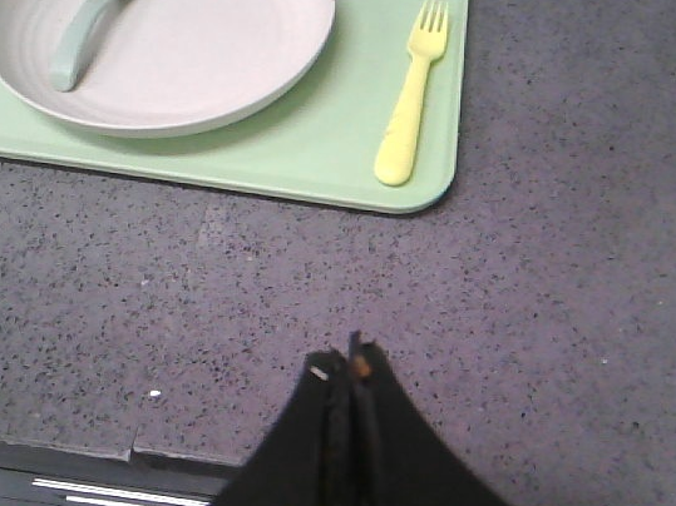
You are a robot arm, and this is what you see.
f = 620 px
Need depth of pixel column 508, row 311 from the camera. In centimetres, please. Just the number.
32.2
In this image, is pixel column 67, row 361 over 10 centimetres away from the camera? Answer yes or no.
Yes.
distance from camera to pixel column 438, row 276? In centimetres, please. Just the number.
33.1
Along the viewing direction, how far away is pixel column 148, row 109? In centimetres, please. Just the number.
38.4
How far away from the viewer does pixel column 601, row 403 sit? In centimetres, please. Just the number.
29.8
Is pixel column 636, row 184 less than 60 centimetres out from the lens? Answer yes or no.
Yes.
